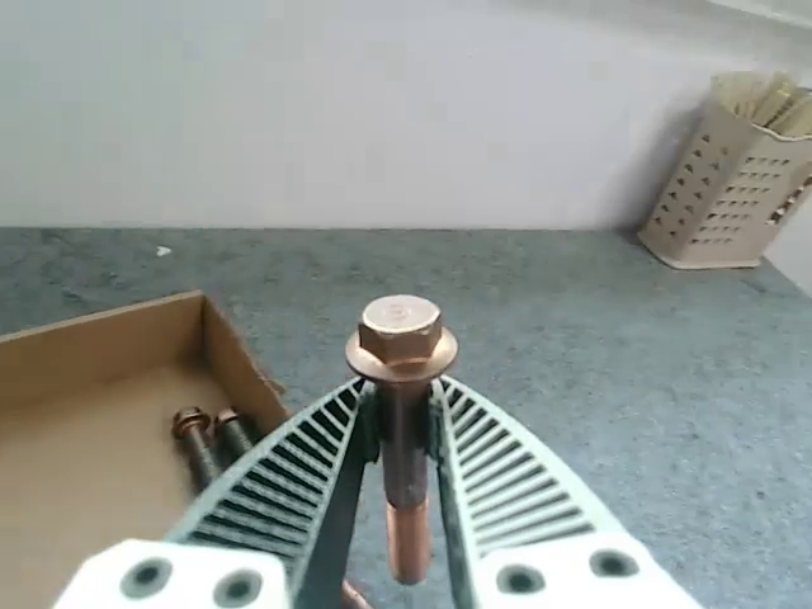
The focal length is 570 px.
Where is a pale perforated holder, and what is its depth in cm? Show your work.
Position in the image: (736, 171)
Edge pixels: (694, 268), (768, 129)
Apparent size = √((768 - 694)² + (268 - 129)²) = 157 px
Physical size ≈ 16.1 cm
Depth = focal length × physical size / apparent size = 570 × 16.1 / 157 = 58.5 cm
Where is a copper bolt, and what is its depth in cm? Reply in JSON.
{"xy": [402, 341], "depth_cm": 11.2}
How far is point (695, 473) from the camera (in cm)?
39.7
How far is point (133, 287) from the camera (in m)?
0.40
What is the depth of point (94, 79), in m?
0.38
